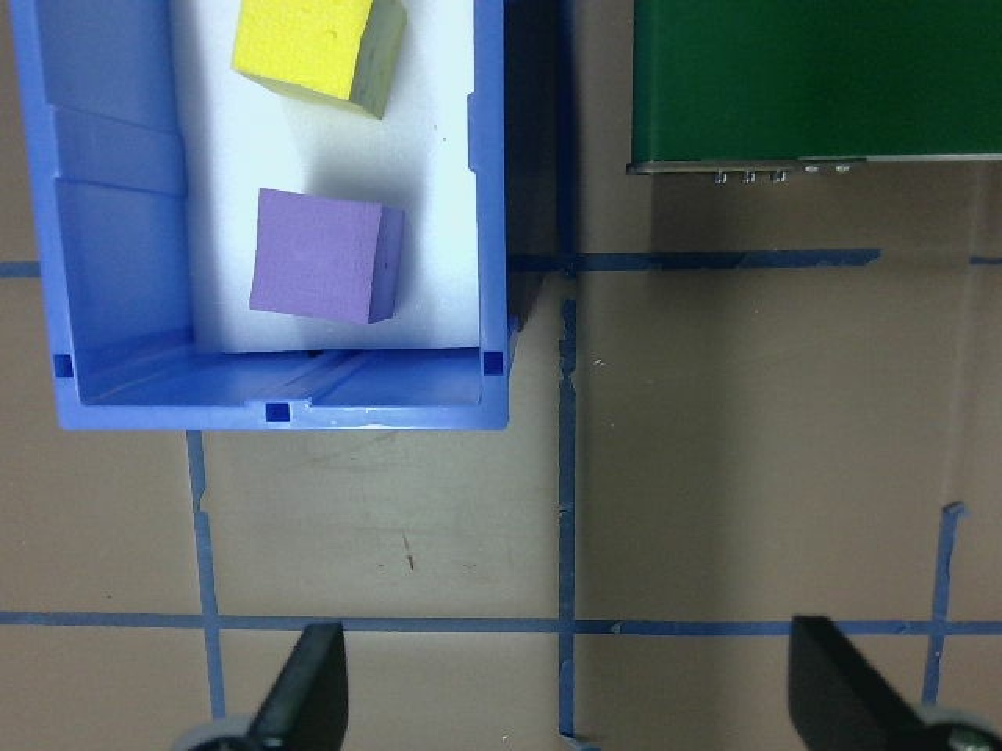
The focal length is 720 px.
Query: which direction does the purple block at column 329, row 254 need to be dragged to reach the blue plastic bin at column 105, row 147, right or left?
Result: left
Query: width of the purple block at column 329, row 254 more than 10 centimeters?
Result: no
